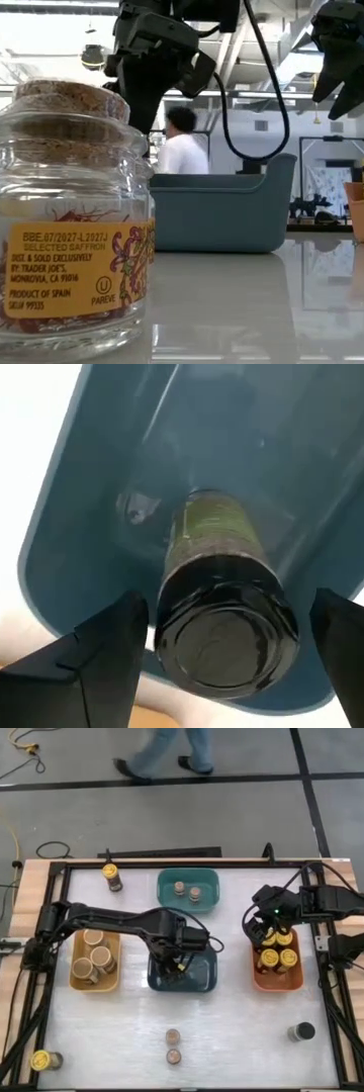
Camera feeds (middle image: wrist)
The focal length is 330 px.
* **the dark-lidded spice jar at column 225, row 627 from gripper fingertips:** 0.022 meters
